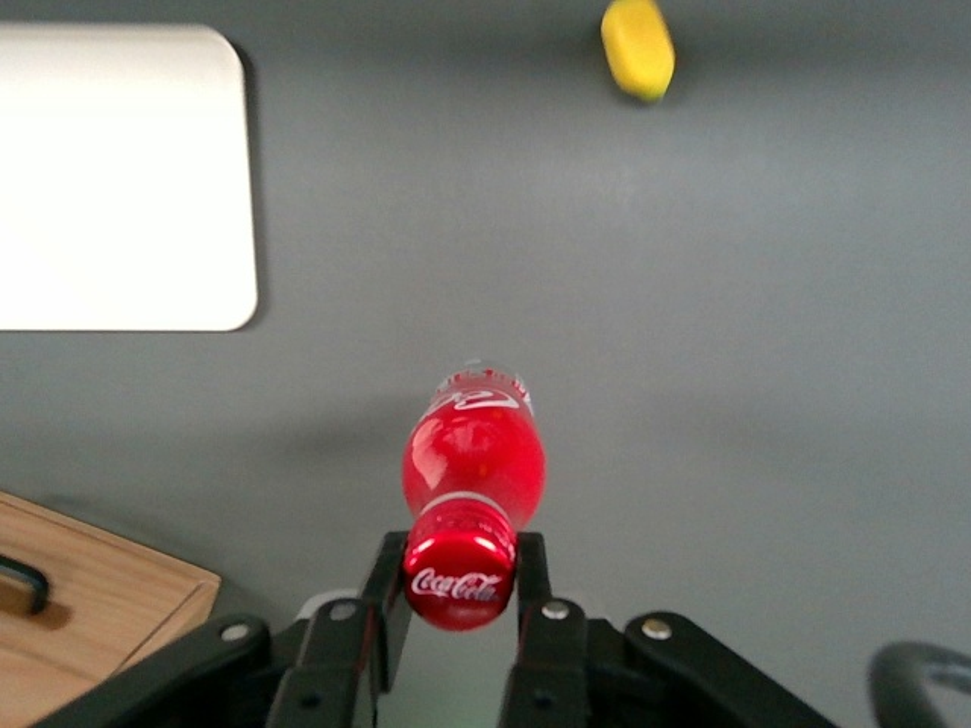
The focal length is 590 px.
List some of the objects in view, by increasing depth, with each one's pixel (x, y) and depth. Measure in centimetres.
- yellow toy fruit: [636, 40]; 49.6 cm
- wooden box: [114, 601]; 55.7 cm

